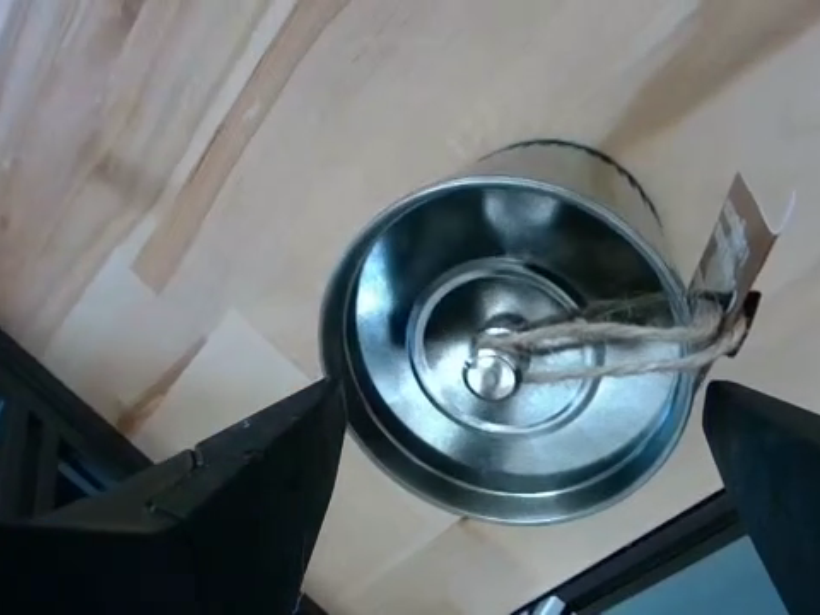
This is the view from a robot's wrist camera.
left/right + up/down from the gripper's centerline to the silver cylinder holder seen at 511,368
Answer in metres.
Left by 0.002 m, then up by 0.009 m
